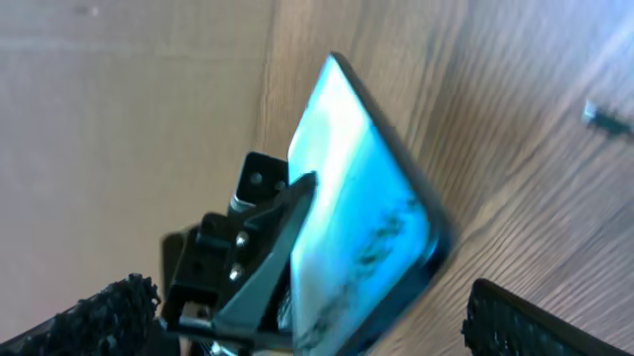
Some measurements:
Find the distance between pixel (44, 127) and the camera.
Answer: roughly 37.6cm
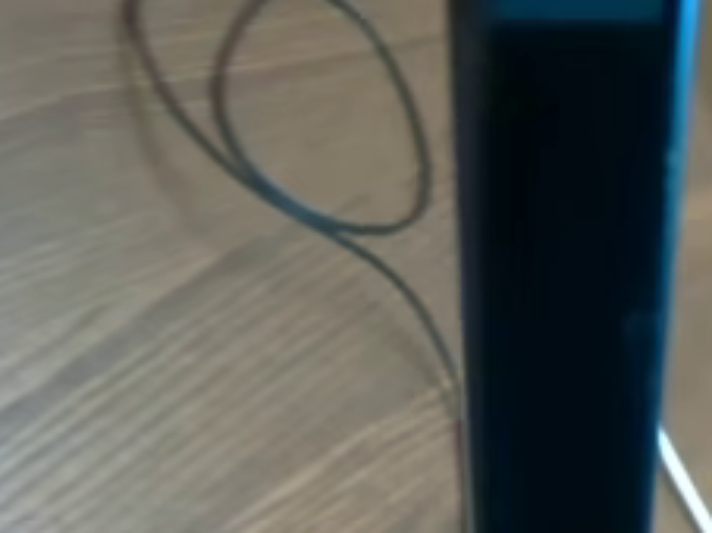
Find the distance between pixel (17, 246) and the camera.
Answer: roughly 49.7cm
